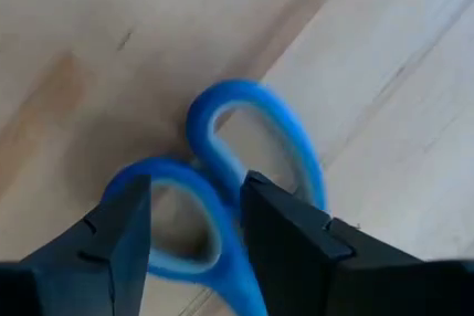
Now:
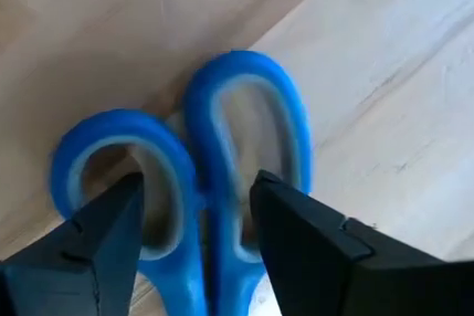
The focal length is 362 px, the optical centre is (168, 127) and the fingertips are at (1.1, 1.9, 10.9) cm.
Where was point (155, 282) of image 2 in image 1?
[213, 288]
